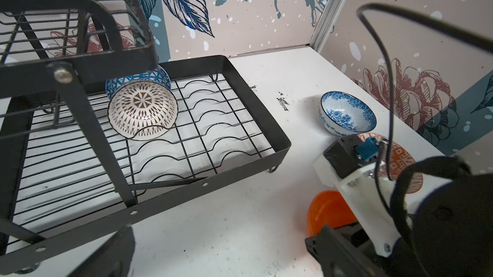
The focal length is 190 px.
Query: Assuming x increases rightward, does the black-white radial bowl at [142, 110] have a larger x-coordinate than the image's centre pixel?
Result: no
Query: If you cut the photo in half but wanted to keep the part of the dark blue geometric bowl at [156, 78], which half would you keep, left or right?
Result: left
